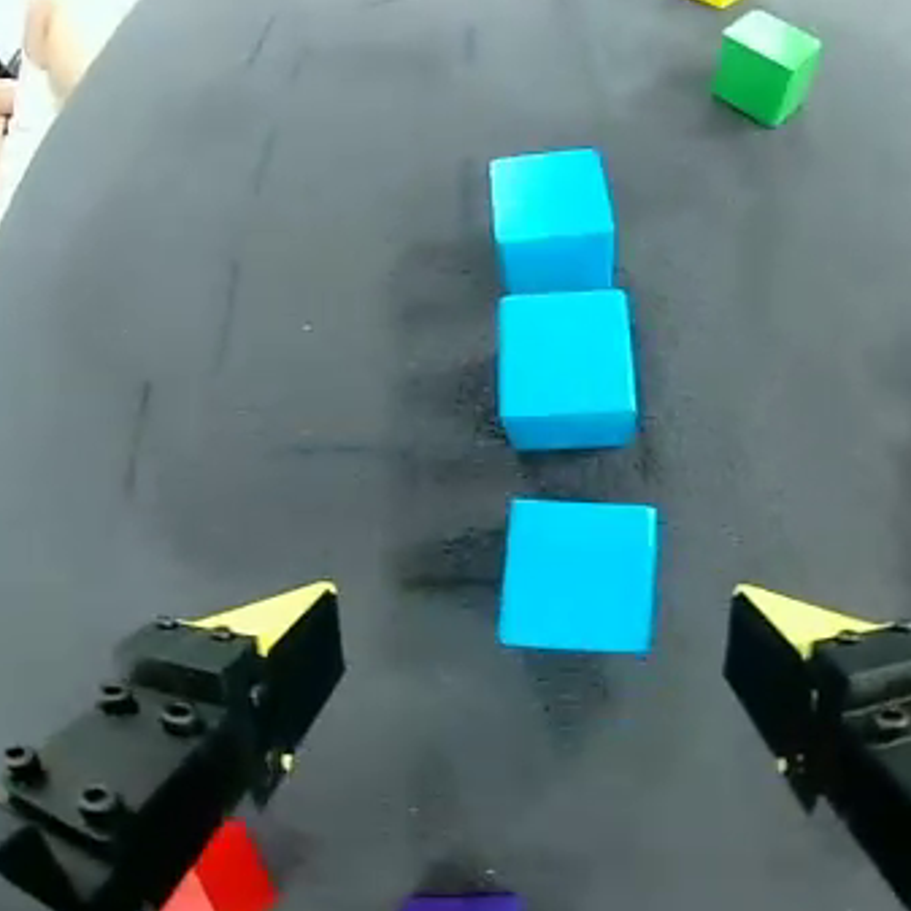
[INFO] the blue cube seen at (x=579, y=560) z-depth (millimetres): 108
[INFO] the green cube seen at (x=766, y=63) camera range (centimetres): 16
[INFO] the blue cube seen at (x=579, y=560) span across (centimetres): 3
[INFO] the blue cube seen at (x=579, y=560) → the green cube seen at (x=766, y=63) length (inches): 7
